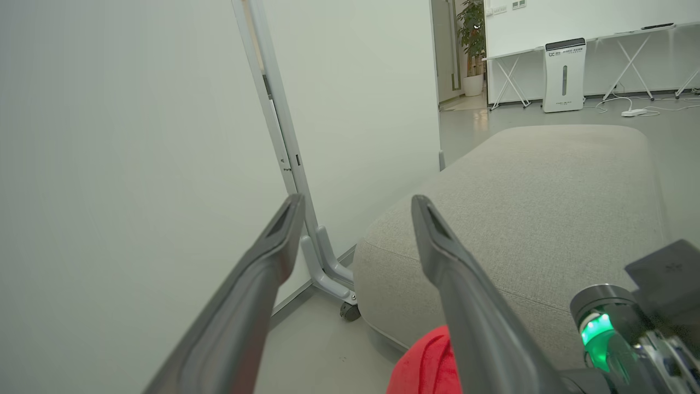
From the camera's point of view, which is nearer: the point at [159, 339] or the large grey upholstered seat @ [547, 208]? Return JSON. -> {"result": "large grey upholstered seat @ [547, 208]"}
Next, the distance between the large grey upholstered seat @ [547, 208] and the point at [159, 339]. In centimetres, please. Return JSON. -> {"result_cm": 88.7}
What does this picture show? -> It shows an indoor room with pale walls, seen past two grey gripper fingers, with a large upholstered seat, a wheeled stand and, in the background, a white appliance, tables and a potted plant.
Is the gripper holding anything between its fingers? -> No, the fingers are open and don't appear to be holding anything.
